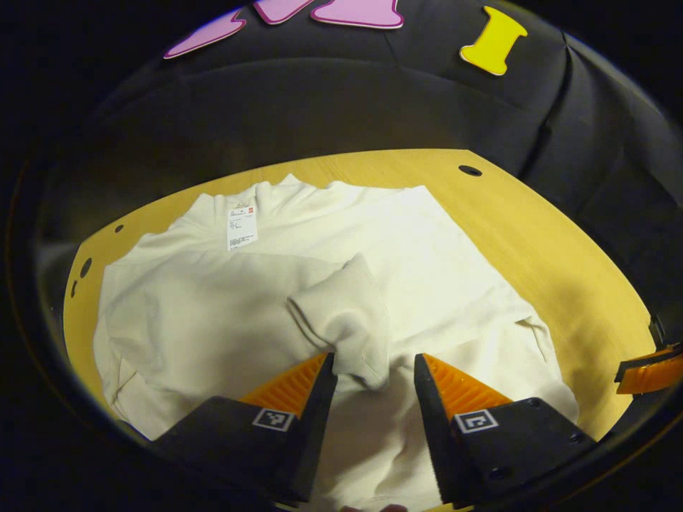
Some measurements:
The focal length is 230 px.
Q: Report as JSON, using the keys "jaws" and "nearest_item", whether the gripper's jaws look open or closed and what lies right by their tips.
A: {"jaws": "open", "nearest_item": "cream garment"}
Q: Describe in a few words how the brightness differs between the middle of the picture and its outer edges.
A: Bright middle, dark edges
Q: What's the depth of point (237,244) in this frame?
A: It's 242 mm away.
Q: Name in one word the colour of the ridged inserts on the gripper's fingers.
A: Orange
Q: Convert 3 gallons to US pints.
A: 24 US pints
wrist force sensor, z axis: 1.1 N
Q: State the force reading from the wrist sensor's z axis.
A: 1.1 N
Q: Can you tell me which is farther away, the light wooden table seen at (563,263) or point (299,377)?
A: That would be the light wooden table seen at (563,263).
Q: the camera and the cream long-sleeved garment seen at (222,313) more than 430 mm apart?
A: No.
